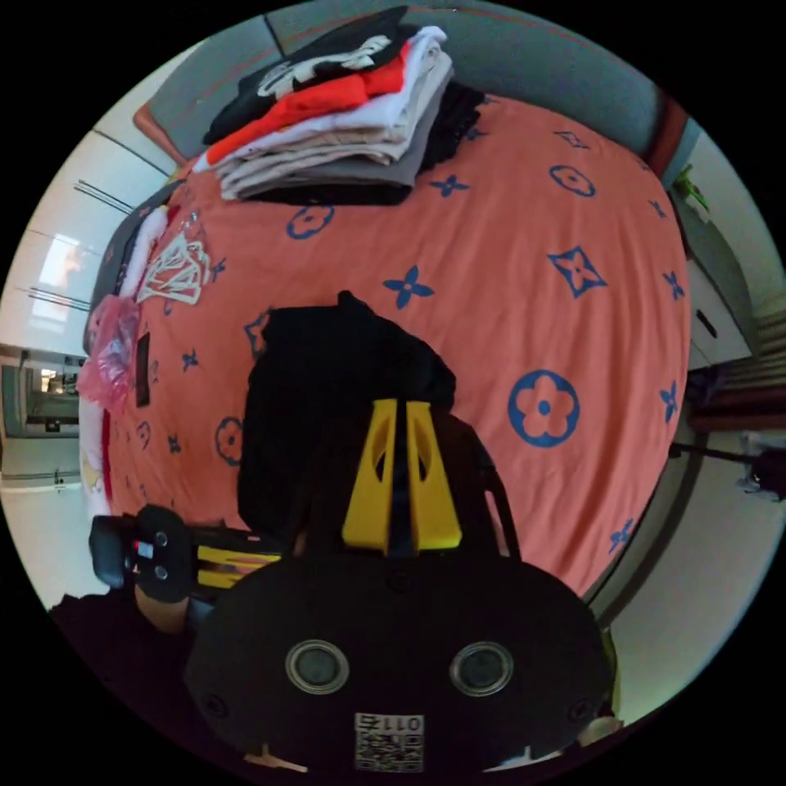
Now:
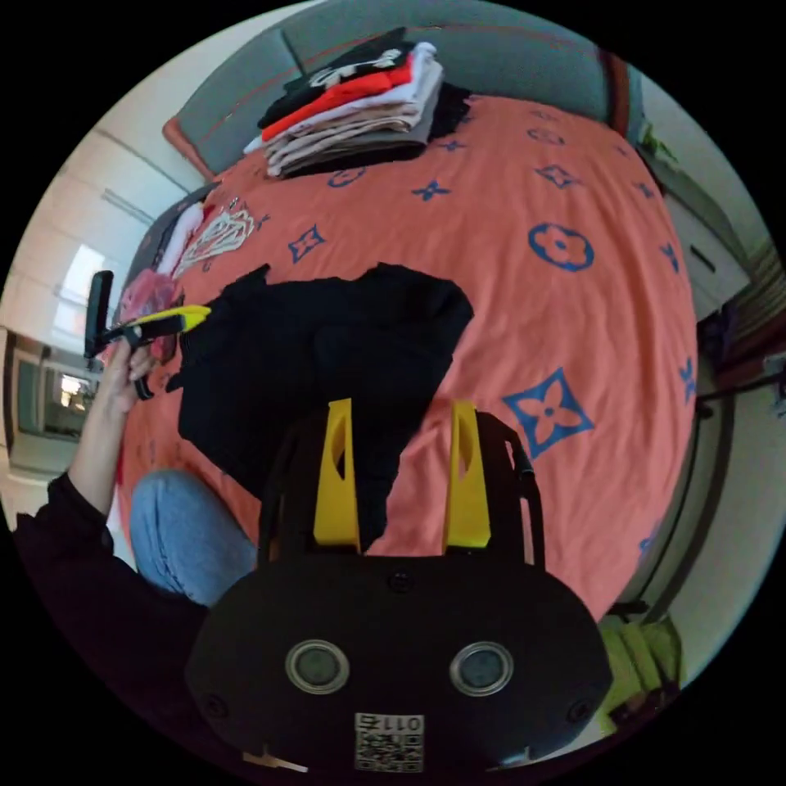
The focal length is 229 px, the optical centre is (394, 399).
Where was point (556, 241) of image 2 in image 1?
[540, 403]
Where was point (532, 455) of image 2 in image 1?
hidden
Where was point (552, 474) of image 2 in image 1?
hidden
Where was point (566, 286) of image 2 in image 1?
[528, 467]
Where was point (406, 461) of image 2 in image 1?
hidden
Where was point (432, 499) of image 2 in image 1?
hidden
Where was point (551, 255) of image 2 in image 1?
[527, 425]
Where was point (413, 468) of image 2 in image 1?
hidden
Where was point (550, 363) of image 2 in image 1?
hidden
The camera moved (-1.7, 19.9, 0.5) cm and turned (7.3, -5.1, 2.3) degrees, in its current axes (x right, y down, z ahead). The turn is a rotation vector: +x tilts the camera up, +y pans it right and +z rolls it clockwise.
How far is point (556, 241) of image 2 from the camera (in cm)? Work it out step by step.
Same point in image 1: (540, 403)
Lens distortion: too large to triangulate
Depth ≈ 18.3 cm
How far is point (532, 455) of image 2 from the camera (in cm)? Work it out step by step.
Same point in image 1: hidden, so can't triangulate
Depth ≈ 16.8 cm
